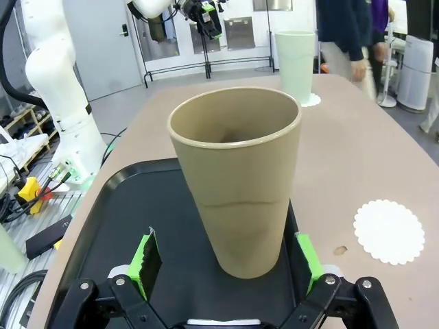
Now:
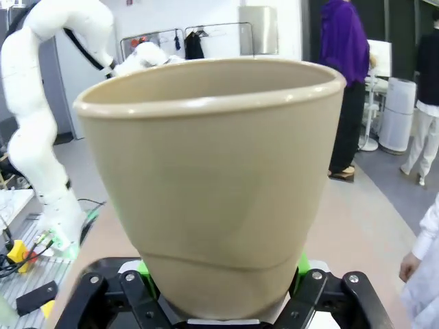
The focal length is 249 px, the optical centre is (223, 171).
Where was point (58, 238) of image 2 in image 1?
[76, 170]
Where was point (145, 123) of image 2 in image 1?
moved
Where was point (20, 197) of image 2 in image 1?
[34, 142]
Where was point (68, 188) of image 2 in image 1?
[89, 113]
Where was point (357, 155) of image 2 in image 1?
hidden
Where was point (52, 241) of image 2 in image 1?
[69, 174]
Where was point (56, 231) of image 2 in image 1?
[74, 162]
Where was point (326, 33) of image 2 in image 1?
out of view
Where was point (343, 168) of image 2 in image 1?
hidden
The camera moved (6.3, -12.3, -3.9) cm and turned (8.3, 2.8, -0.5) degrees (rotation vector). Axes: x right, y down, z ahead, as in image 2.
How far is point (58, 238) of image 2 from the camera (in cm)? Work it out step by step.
In image 1: (76, 170)
Lens distortion: too large to triangulate
Depth by eye ≈ 61.3 cm
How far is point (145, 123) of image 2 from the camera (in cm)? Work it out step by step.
In image 1: it moved, so can't triangulate
Depth by eye ≈ 4.7 cm
